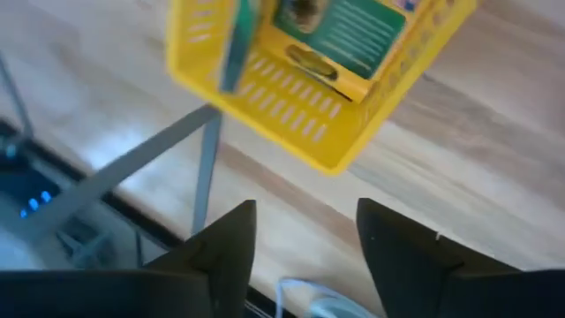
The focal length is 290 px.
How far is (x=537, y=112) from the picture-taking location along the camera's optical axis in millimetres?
144

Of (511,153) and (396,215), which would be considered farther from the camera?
(511,153)

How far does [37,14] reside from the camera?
0.28 m

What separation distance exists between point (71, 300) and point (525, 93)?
7.44 inches

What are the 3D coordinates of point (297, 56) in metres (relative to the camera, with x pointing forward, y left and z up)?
(0.162, -0.007, 0.060)

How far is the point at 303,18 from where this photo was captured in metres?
0.15

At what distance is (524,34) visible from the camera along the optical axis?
0.13 metres

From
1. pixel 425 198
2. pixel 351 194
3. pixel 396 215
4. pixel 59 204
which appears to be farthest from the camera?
pixel 351 194

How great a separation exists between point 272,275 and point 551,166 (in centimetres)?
30.0

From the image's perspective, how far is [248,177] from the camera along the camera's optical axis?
274mm

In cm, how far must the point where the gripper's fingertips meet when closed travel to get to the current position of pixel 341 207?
14.0

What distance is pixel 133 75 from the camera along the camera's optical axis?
0.27 metres

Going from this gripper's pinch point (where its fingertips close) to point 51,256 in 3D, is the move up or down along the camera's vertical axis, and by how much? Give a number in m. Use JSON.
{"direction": "down", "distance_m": 0.029}

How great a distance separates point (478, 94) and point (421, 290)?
12.9 centimetres

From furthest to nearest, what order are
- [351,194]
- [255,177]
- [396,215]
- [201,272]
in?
[255,177] → [351,194] → [396,215] → [201,272]

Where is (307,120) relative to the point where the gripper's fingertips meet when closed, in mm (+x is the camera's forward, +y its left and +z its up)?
(52, -3, 42)

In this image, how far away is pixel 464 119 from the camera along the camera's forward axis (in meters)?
0.16

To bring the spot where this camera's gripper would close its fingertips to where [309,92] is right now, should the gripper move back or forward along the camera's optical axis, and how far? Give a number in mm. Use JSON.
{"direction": "forward", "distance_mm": 59}

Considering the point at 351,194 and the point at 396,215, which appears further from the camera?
the point at 351,194

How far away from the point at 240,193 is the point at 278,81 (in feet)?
0.51

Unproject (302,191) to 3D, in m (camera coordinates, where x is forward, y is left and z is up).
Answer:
(0.253, -0.016, -0.026)

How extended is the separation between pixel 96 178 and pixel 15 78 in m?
0.34

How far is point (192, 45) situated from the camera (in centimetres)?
15.3

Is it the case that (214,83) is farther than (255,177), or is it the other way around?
(255,177)

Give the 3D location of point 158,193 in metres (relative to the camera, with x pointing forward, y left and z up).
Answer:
(0.377, 0.166, -0.043)

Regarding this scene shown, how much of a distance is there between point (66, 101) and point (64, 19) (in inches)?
4.64

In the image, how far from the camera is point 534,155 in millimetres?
156
